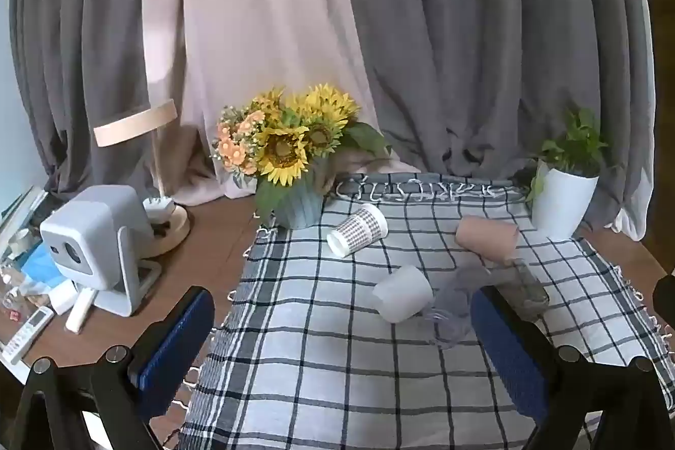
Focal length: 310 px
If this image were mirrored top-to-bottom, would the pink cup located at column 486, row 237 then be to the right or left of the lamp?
right
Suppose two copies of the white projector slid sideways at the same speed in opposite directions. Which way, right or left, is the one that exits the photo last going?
right
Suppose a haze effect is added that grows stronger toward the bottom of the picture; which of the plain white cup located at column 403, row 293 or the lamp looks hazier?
the plain white cup
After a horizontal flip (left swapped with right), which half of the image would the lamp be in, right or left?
right
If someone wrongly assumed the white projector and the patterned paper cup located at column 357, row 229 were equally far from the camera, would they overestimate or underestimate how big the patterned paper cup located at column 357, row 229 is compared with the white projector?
underestimate
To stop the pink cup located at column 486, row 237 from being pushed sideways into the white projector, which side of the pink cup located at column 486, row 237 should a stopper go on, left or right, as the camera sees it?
left
